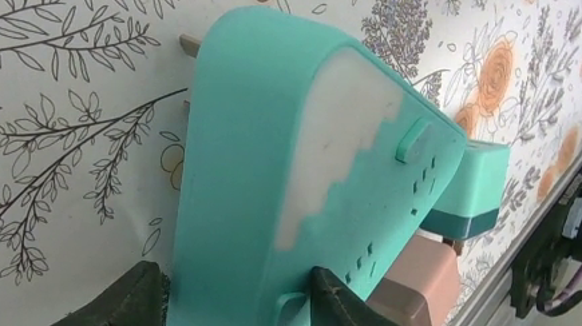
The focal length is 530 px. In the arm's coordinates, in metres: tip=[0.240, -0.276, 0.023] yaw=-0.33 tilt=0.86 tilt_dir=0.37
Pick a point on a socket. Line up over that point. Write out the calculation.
Socket: at (299, 235)
Spot straight below the gripper: (230, 275)
Gap right in the picture ≈ -0.002 m
Gap up in the picture ≈ 0.021 m
Picture right, in the arm's axes = (cos(yaw), sin(yaw)) = (cos(-0.33), sin(-0.33)) = (0.946, -0.324)
Picture up, in the arm's axes = (-sin(yaw), cos(yaw)) = (0.324, 0.946)
Move = gap right × picture right + gap up × picture up = -0.002 × (0.946, -0.324) + 0.021 × (0.324, 0.946) = (0.005, 0.021) m
Target = tip + move = (0.240, -0.276) + (0.005, 0.021) = (0.245, -0.255) m
Distance to move = √(0.005² + 0.021²) = 0.022 m
Already lined up (within 0.02 m)? 0.022 ≥ 0.02, so no
